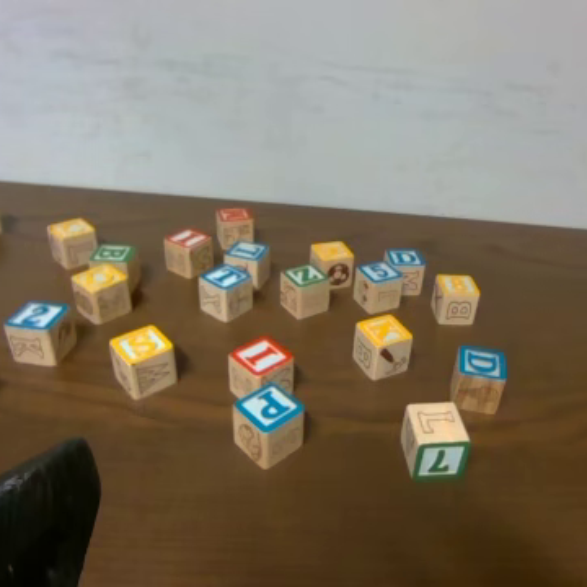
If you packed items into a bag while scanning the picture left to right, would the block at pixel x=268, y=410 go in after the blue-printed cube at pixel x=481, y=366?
no

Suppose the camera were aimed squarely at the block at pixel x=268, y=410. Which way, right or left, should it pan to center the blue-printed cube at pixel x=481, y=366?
right

